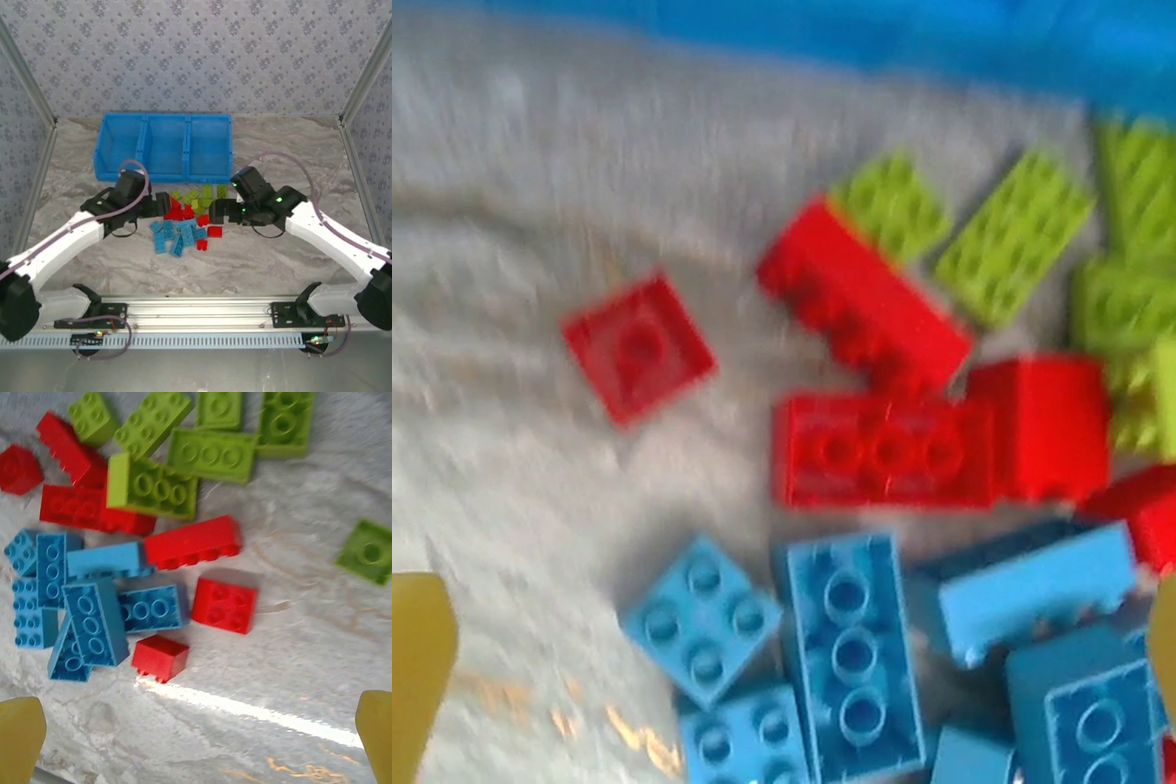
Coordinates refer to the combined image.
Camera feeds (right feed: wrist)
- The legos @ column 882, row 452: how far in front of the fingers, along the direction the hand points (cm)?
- About 11.1 cm.
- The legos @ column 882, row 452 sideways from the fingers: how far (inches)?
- 1.0 in right.
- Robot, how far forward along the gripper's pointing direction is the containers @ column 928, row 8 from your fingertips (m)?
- About 0.148 m.
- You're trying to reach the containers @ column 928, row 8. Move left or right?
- Right.
